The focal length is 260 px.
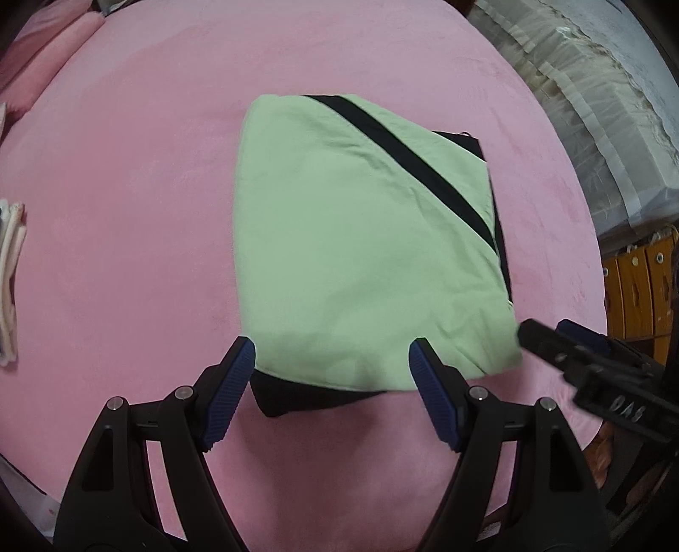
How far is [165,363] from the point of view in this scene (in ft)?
0.750

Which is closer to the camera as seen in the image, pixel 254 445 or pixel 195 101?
pixel 254 445

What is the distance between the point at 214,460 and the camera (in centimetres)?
21.0

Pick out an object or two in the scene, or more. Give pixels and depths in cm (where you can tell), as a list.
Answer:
- pink bed (127, 234): 25.0 cm
- garment (361, 238)

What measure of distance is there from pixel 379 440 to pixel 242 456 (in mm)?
147

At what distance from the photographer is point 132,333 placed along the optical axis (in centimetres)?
22.8

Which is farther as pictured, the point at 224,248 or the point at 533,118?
the point at 533,118

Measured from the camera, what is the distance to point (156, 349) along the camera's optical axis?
230 mm

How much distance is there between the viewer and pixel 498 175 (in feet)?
1.141

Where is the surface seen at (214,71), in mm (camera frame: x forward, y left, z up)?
(318, 214, 357)

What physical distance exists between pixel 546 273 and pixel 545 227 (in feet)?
0.290

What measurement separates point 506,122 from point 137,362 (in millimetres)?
735

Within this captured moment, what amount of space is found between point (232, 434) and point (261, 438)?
0.103ft

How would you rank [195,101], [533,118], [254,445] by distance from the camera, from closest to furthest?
[254,445] → [195,101] → [533,118]

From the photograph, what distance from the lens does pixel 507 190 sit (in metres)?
0.343

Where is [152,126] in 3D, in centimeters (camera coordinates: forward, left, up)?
(28.3, 28.6, 23.1)

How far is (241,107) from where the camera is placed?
305 millimetres

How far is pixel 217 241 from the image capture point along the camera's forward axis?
266 mm
